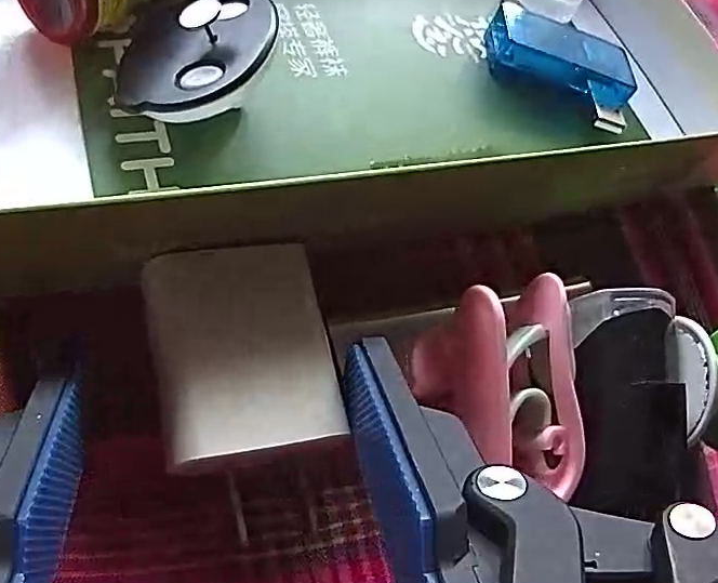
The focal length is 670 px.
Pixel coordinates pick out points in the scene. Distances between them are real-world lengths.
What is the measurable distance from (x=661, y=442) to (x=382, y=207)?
0.079 m

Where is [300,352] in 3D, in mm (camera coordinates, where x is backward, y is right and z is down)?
(-120, -10, 11)

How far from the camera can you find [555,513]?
3.25 inches

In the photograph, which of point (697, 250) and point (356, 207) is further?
point (697, 250)

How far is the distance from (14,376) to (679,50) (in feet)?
0.795

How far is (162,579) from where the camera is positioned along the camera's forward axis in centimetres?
11.1

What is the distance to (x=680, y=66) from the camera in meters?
0.225

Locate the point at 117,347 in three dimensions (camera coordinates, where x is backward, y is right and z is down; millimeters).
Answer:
(-128, -48, 12)

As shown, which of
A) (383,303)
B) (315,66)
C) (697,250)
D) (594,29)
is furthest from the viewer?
(594,29)

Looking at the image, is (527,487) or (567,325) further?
(567,325)

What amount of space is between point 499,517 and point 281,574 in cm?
5.5

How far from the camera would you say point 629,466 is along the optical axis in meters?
0.129

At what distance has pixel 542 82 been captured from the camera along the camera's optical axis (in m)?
0.208

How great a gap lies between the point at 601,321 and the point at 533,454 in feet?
0.105

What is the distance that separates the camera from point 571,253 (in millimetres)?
182

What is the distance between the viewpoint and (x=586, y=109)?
213 mm

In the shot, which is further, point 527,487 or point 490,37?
point 490,37

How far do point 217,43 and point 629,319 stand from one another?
0.113 meters

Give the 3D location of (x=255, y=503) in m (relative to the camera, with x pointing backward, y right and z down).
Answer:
(-0.124, -0.018, 0.041)

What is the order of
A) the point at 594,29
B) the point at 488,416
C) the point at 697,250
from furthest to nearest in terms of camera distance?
the point at 594,29
the point at 697,250
the point at 488,416

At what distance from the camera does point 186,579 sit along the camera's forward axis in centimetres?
11.3

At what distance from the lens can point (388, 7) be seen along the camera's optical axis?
0.205m

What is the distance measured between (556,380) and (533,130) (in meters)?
0.095
